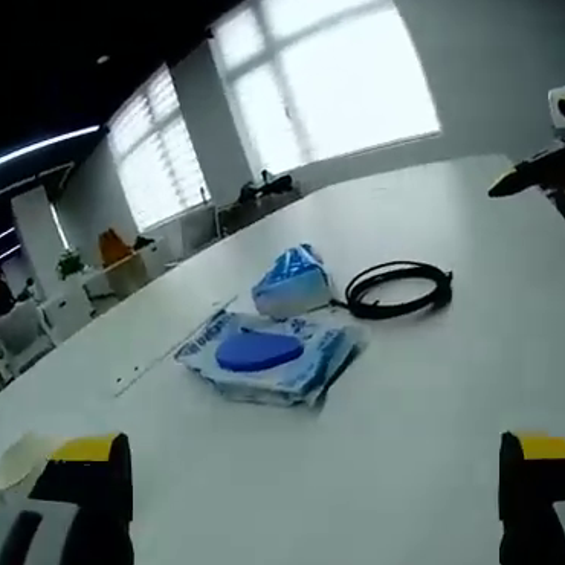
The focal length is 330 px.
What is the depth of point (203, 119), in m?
2.852
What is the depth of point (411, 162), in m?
2.258
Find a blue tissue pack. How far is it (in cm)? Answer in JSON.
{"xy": [292, 280], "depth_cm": 42.6}
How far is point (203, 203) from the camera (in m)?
3.311
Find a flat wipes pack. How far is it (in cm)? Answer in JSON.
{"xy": [269, 355], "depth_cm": 32.4}
